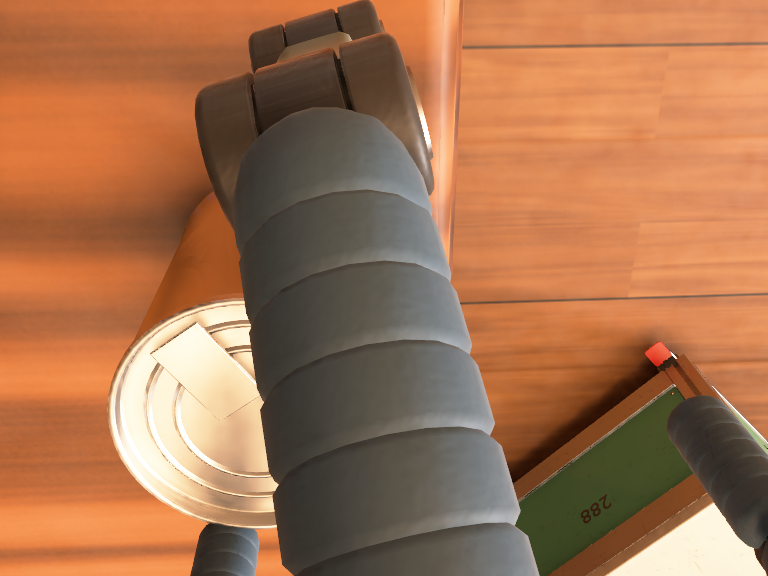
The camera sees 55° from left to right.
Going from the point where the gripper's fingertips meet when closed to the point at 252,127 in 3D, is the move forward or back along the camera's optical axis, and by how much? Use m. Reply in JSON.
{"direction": "back", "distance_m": 0.116}

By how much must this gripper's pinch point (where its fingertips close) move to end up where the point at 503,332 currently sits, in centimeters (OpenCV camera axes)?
(18.4, 5.4, 101.3)

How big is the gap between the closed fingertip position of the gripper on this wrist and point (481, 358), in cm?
104.9

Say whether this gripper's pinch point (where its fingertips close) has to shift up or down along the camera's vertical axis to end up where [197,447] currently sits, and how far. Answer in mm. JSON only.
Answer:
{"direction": "down", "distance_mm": 21}

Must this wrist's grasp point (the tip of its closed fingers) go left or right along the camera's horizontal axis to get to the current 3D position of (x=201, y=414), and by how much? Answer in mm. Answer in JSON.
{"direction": "left", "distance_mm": 53}

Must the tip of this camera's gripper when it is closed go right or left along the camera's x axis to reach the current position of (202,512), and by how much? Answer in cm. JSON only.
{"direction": "left", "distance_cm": 5.6}

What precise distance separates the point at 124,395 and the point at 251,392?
0.098ft

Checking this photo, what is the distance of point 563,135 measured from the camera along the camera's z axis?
3.422 ft

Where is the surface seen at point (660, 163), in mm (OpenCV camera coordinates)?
(404, -182, 1071)

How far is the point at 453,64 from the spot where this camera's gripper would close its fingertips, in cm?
10.6

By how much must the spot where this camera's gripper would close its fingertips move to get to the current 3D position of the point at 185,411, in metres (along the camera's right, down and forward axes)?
(-0.057, 0.011, 0.000)

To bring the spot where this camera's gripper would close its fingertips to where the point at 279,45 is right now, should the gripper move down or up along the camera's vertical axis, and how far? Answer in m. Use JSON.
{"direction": "up", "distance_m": 0.051}

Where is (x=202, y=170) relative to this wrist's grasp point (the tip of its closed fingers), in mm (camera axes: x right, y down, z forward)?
(-68, -57, 62)

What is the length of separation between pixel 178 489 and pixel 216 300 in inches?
2.28

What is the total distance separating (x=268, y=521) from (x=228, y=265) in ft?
0.22

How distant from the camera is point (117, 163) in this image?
234mm

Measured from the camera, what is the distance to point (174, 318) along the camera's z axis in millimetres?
159

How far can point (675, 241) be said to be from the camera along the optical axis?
113.0cm

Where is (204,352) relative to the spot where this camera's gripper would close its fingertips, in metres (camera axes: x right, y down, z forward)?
(-0.050, -0.004, -0.009)

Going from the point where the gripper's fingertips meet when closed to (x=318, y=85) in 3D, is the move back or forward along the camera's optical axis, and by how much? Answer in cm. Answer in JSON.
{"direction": "back", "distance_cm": 11.6}
